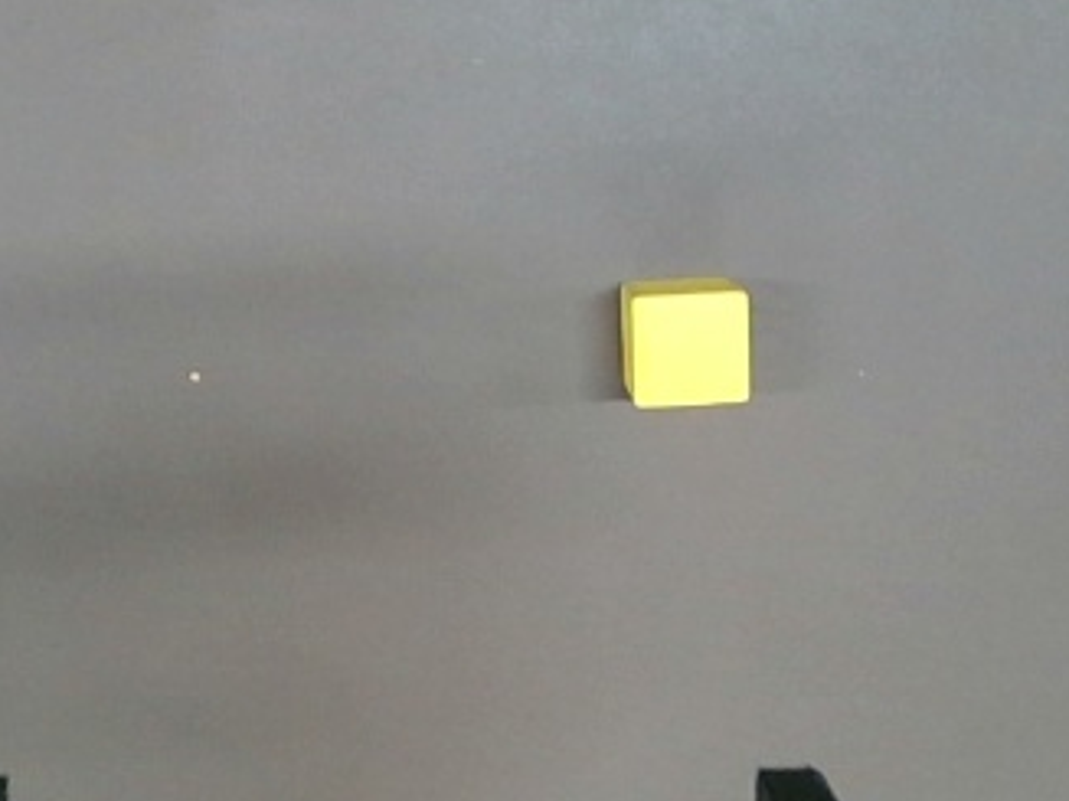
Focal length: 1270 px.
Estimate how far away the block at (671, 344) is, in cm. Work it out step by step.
True size ≈ 5.5 cm
Endpoints: (619, 344), (750, 344)
Size in the image = 750 - 619 = 131 px
Distance = focal length * true size / size in the image = 1270 * 5.5 / 131 = 53.3 cm
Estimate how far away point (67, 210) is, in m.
0.58
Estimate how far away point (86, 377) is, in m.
0.59
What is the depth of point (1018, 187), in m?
0.57
